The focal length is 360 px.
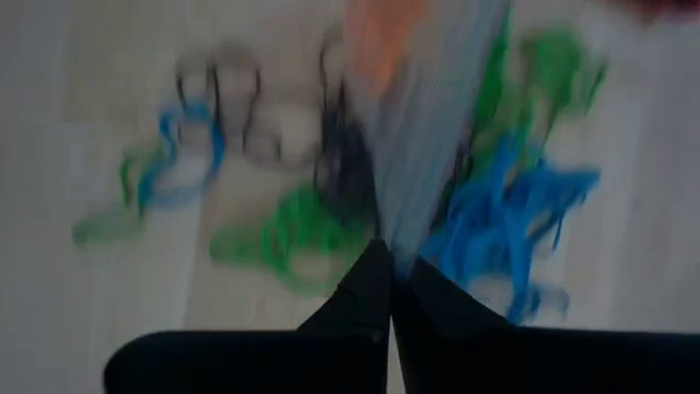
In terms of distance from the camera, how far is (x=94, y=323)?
214mm

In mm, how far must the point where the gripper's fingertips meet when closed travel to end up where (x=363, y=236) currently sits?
118

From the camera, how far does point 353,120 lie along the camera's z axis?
0.757 feet

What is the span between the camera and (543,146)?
0.251 m

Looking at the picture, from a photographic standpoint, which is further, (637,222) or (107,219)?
(637,222)

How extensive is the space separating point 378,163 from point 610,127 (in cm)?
17.9

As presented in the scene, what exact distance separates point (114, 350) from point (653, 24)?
43.5cm

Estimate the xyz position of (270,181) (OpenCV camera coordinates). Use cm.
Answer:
(-5.3, -1.1, 22.6)

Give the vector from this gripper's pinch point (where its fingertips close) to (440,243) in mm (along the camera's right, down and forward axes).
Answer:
(43, 9, 111)

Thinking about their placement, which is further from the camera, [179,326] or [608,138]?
[608,138]

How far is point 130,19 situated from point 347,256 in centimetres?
19.6

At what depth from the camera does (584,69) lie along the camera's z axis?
254mm

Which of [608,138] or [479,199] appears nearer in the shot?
[479,199]

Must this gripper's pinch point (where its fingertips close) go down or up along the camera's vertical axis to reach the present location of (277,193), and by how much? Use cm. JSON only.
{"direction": "up", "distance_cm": 2.2}

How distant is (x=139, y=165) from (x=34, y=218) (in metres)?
0.067

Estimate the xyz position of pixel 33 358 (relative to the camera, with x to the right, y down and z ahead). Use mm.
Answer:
(-192, 96, 210)

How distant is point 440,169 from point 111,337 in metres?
0.233

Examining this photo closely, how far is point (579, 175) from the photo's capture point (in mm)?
253

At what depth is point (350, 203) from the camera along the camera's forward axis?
0.744 feet

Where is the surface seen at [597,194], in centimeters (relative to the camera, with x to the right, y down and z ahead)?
(18.0, -0.3, 26.0)

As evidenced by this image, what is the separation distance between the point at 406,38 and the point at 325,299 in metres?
0.180

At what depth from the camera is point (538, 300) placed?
9.98 inches

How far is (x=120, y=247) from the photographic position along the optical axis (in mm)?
215

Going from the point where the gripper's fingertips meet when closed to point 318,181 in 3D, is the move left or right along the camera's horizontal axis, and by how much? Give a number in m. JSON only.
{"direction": "left", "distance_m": 0.033}

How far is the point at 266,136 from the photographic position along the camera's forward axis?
225mm
